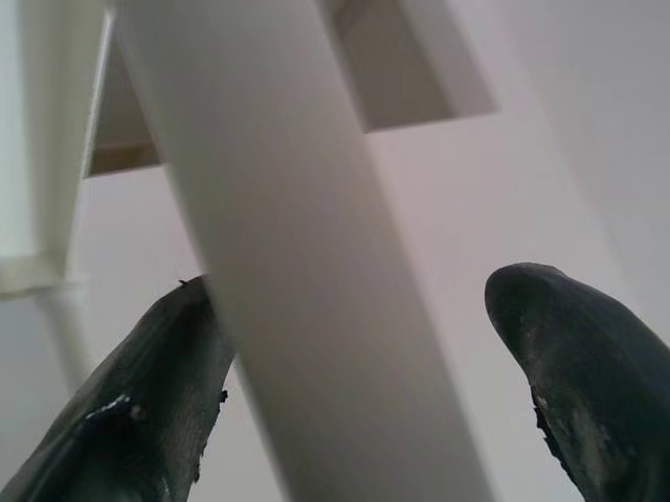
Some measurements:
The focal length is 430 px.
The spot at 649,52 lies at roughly 863mm from the camera.
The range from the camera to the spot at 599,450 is 65mm.
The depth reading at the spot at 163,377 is 65mm.
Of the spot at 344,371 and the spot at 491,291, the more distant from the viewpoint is the spot at 491,291.
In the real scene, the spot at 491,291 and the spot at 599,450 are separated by 38mm, point to point.
